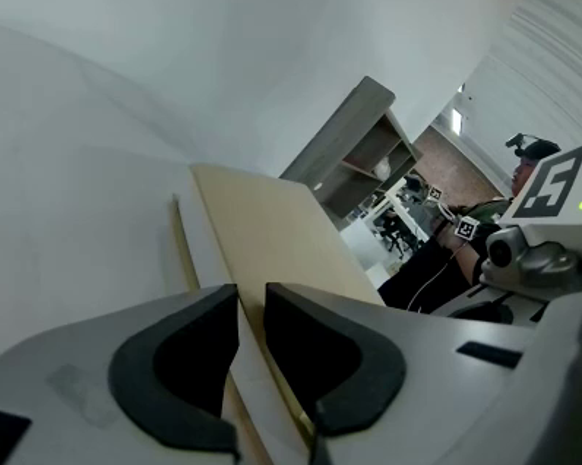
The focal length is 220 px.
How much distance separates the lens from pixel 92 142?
13.2cm

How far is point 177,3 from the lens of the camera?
0.664 feet

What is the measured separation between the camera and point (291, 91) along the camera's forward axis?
51.1 cm

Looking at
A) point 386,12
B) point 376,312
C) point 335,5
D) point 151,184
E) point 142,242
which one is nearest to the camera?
point 376,312

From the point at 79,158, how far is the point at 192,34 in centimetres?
33.1

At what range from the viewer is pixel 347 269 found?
19.1 centimetres

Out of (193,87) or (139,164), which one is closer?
(139,164)

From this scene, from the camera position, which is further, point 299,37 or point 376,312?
point 299,37

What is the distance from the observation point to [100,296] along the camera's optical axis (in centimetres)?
9.8

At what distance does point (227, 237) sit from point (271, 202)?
0.180ft

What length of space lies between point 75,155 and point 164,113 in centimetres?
14.9

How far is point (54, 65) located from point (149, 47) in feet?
0.588

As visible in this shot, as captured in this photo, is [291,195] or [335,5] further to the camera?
[335,5]

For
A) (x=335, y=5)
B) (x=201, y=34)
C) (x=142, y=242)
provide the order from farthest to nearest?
(x=335, y=5)
(x=201, y=34)
(x=142, y=242)

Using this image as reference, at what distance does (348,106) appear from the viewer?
25.53 inches

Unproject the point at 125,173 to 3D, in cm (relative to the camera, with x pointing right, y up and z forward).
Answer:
(-13.6, 4.4, 14.5)

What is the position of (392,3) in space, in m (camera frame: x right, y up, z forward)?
(0.328, 0.601, 0.398)

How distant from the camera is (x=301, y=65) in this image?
1.484ft

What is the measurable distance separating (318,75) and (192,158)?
1.607 feet

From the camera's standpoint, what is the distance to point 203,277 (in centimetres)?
13.2

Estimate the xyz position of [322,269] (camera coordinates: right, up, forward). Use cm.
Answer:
(2.3, -2.8, 17.0)

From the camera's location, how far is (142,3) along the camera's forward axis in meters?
0.172

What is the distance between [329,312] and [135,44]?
0.451 meters
